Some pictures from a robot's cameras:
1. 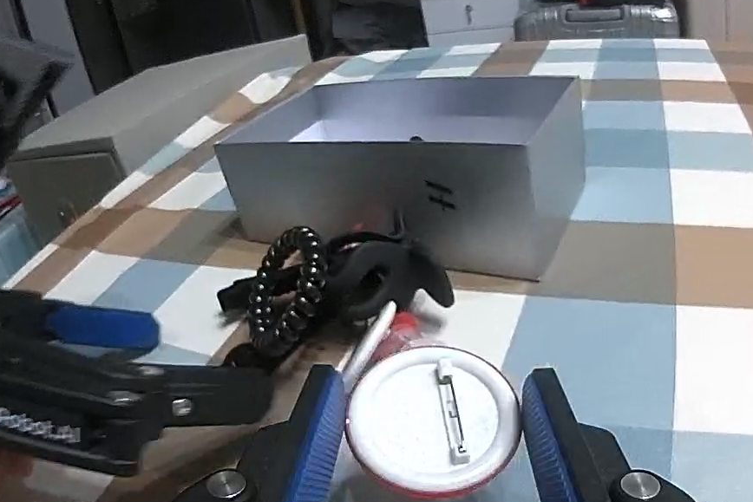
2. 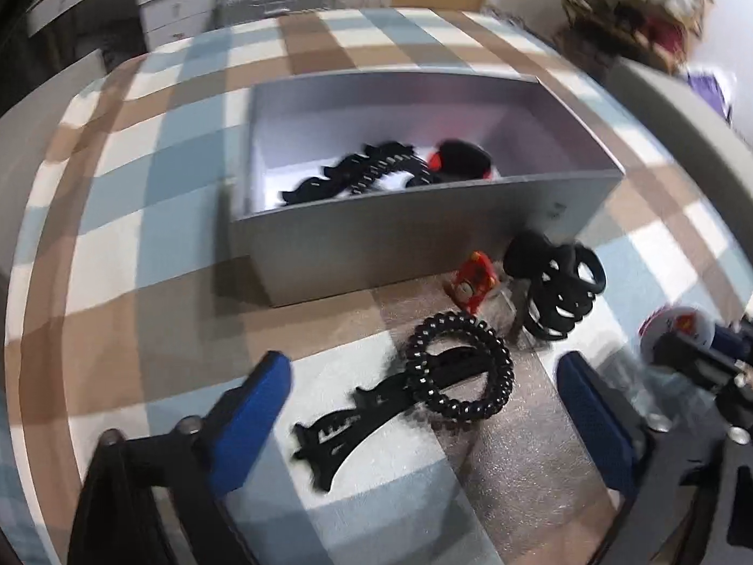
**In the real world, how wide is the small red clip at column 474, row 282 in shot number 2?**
Approx. 1.9 cm.

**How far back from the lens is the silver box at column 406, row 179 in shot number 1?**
Approx. 23.1 cm.

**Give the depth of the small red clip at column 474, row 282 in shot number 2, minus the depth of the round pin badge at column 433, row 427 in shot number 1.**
3.6 cm.

